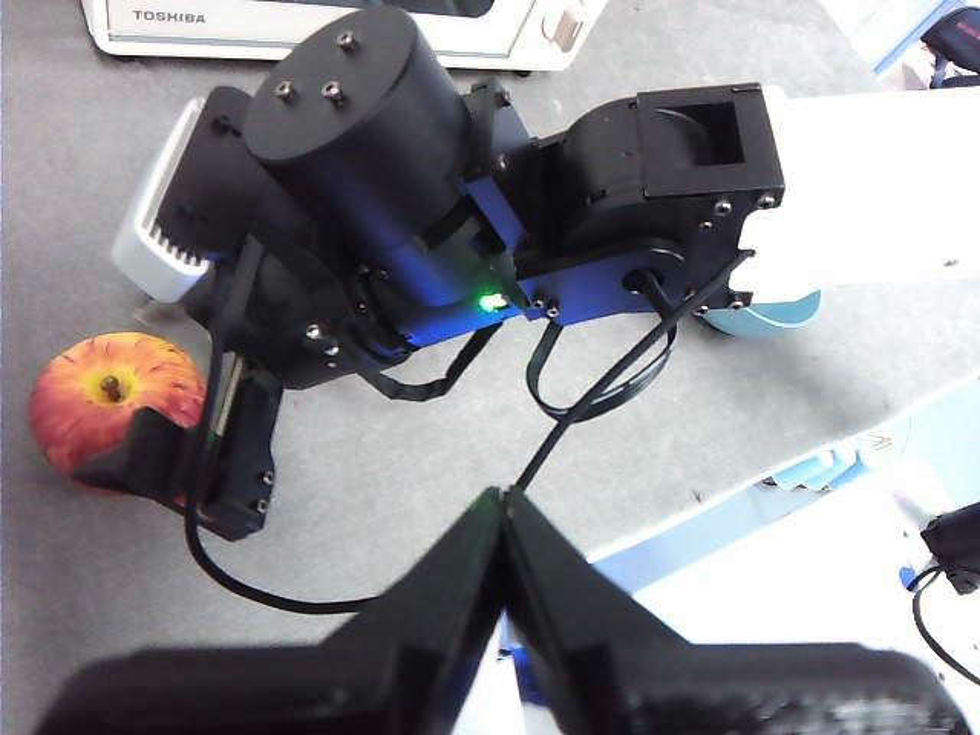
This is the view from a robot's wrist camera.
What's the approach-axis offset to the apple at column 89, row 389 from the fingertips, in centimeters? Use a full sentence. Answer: Moving straight along its axis, the tool tip reaches the level of the apple at column 89, row 389 after 17.9 cm.
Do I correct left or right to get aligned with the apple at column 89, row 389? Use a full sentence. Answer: In the photo, the apple at column 89, row 389 is found to the left of the gripper.
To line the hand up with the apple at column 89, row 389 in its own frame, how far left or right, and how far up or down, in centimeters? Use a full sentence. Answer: In the gripper's own frame, pointing the fingers straight at the apple at column 89, row 389 calls for a shift of 18.2 cm to the left and 4.5 cm down.
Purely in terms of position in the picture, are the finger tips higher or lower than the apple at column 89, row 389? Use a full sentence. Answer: The finger tips are lower in the picture.
